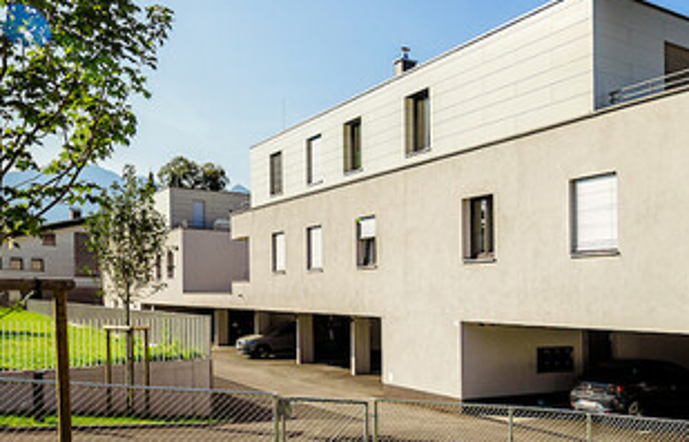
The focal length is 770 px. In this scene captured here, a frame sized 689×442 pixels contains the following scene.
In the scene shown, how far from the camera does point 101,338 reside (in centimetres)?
1997

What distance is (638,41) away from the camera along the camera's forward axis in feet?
62.7

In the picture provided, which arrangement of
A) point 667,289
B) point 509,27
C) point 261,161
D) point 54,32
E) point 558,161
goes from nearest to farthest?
point 54,32 < point 667,289 < point 558,161 < point 509,27 < point 261,161

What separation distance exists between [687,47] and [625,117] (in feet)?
20.9

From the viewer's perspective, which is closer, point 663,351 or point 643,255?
point 643,255

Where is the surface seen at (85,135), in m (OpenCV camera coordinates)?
(-2.74, -0.94, 9.04)

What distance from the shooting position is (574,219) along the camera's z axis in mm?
17047

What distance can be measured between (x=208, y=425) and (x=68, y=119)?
7.73 m

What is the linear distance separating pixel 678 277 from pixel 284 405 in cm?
813

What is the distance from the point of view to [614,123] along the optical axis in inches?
630

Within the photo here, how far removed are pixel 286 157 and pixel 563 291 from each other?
20254mm

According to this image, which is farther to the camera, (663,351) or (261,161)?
(261,161)

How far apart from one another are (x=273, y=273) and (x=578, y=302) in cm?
1856

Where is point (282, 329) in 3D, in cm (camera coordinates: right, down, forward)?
(-269, 493, 3643)

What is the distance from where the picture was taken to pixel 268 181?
37749mm

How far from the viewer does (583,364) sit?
23.4 meters

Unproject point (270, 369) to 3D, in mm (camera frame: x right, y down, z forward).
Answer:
(-2669, 5663, 30621)

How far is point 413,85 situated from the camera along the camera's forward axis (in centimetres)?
2565

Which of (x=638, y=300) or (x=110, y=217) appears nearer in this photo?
(x=638, y=300)

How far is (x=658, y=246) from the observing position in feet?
48.2

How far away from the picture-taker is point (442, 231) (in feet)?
71.5

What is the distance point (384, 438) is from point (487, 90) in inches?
428

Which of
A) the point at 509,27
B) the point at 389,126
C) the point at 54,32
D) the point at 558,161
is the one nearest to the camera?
the point at 54,32
